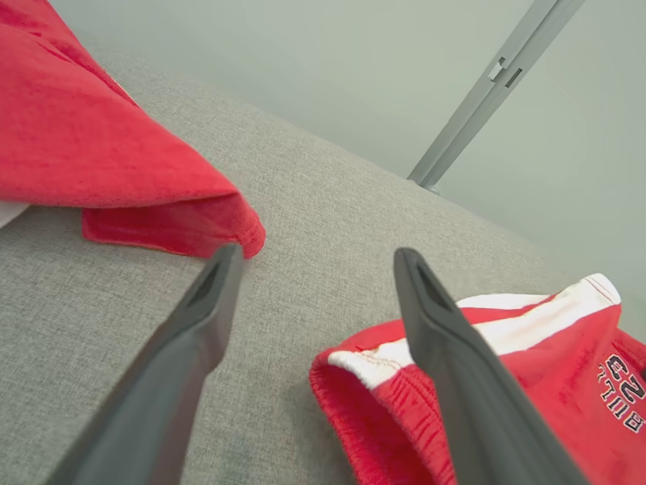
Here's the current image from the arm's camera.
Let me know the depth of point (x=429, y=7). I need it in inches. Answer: 22.4 in
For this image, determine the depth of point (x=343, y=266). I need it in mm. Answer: 251 mm
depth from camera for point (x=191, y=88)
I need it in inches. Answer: 13.5 in
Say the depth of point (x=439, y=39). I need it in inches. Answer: 23.4 in
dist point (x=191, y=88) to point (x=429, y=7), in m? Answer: 0.419 m
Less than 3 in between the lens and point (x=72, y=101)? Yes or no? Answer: no
